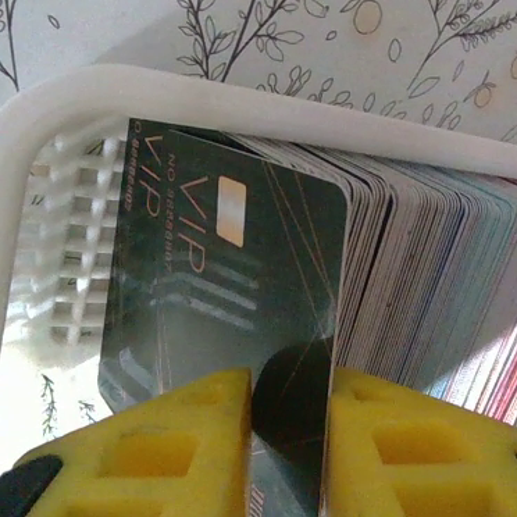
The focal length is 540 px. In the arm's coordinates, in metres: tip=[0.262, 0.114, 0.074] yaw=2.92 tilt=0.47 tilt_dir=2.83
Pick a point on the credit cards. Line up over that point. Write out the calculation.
Credit cards: pixel (513, 284)
Spot straight below the gripper: (286, 392)
Offset right in the picture ≈ 0.061 m
Offset up in the picture ≈ -0.003 m
Picture right, in the arm's axes = (cos(yaw), sin(yaw)) = (cos(2.92), sin(2.92)) = (-0.976, 0.220)
Picture up, in the arm's axes = (-sin(yaw), cos(yaw)) = (-0.220, -0.976)
Move = offset right × picture right + offset up × picture up = 0.061 × (-0.976, 0.220) + (-0.003) × (-0.220, -0.976) = (-0.059, 0.016) m
New position = tip + move = (0.262, 0.114) + (-0.059, 0.016) = (0.203, 0.130) m
Length of the move = √((-0.059)² + 0.016²) = 0.061 m
Lined up before the move (within 0.02 m)? 0.061 ≥ 0.02, so no
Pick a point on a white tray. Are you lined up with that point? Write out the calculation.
White tray: pixel (81, 117)
Spot straight below the gripper: (286, 392)
Offset right in the picture ≈ -0.022 m
Offset up in the picture ≈ 0.045 m
Picture right, in the arm's axes = (cos(yaw), sin(yaw)) = (cos(2.92), sin(2.92)) = (-0.976, 0.220)
Picture up, in the arm's axes = (-sin(yaw), cos(yaw)) = (-0.220, -0.976)
Move = offset right × picture right + offset up × picture up = -0.022 × (-0.976, 0.220) + 0.045 × (-0.220, -0.976) = (0.012, -0.049) m
New position = tip + move = (0.262, 0.114) + (0.012, -0.049) = (0.274, 0.065) m
Length of the move = √(0.012² + (-0.049)²) = 0.050 m
Lined up (within 0.02 m)? 0.050 ≥ 0.02, so no
